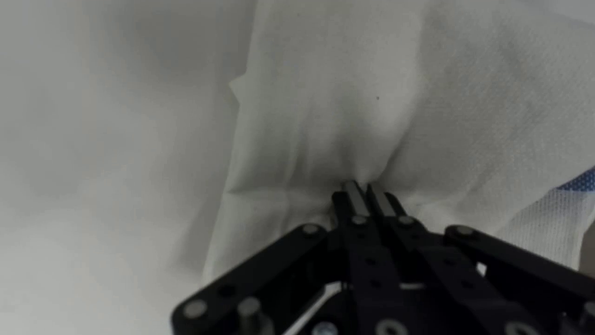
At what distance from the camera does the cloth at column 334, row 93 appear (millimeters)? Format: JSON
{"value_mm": 152}
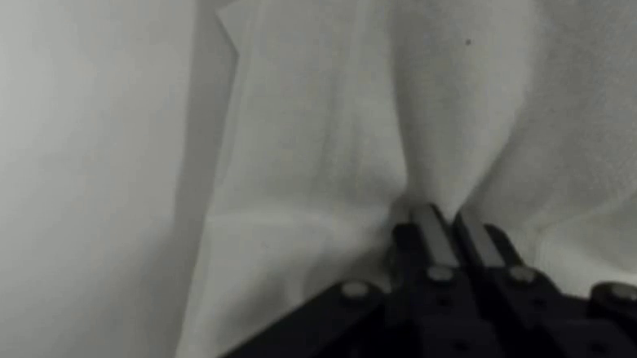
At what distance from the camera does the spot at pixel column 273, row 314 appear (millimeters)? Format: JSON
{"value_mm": 159}
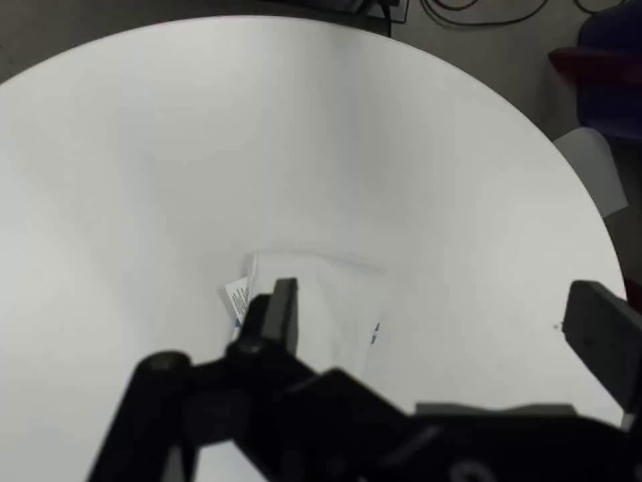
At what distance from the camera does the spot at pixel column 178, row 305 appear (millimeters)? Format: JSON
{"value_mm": 520}
